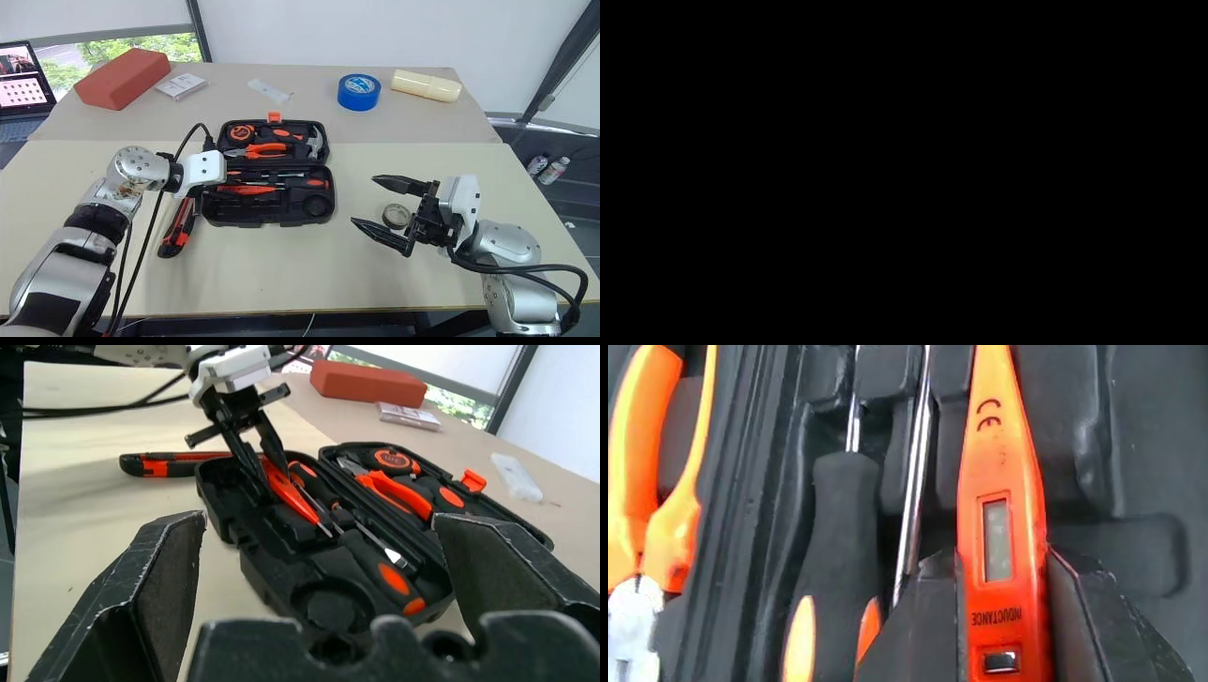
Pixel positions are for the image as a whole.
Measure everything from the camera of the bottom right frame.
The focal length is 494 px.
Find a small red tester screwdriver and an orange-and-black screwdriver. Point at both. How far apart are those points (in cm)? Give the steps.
Small red tester screwdriver: at (997, 548), depth ≈ 9.4 cm
Orange-and-black screwdriver: at (824, 658), depth ≈ 11.0 cm
Offset across the image ≈ 4.5 cm
Depth offset = 11.0 − 9.4 = 1.6 cm
Total distance = √(offset across the image² + depth offset²) = √(4.5² + 1.6²) = 4.8 cm
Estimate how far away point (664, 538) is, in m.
0.135
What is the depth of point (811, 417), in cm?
13.4
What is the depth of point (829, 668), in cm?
10.9
